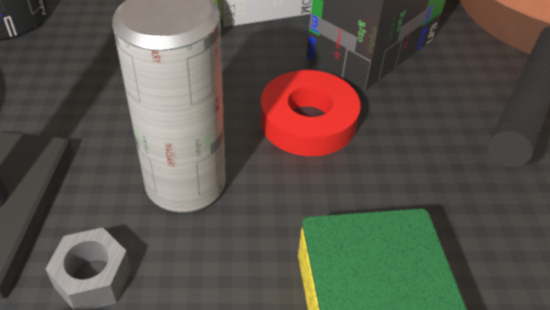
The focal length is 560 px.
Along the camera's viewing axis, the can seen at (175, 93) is 27.6 cm out.
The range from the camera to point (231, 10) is 48.0 cm.
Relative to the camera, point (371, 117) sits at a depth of 42.0 cm.
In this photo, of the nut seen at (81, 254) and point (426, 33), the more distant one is point (426, 33).
